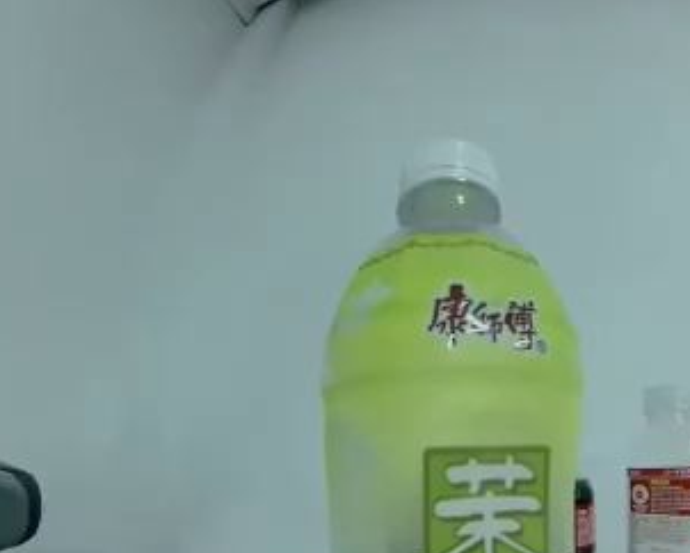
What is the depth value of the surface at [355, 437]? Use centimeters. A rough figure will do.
approx. 6 centimeters
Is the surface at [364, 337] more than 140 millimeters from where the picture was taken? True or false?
false
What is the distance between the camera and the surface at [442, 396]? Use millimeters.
approx. 53 millimeters
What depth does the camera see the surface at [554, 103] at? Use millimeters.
approx. 540 millimeters
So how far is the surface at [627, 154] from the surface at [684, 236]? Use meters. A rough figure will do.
approx. 0.16 meters
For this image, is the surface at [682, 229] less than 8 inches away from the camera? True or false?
false
